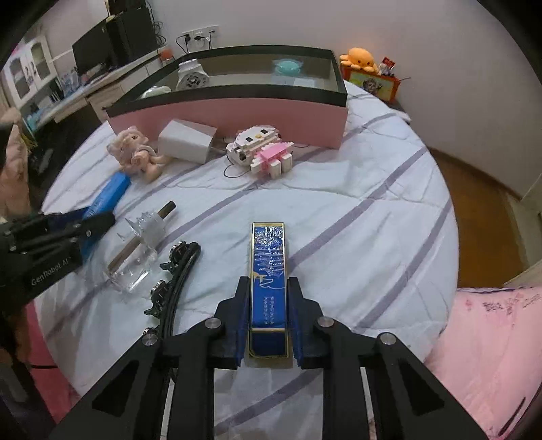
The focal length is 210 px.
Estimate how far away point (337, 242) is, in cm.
12.8
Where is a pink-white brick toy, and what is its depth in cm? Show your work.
Position in the image: (273, 158)
Opposite edges: (254, 158), (292, 161)
Size in pixels = sqrt((292 - 254)^2 + (161 - 158)^2) = 38 px
True size ≈ 3.0 cm
Depth = focal length * true size / size in pixels = 210 * 3.0 / 38 = 16.6 cm
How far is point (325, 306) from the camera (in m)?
0.109
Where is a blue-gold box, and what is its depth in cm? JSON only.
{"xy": [268, 338], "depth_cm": 9.1}
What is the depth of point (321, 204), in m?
0.144
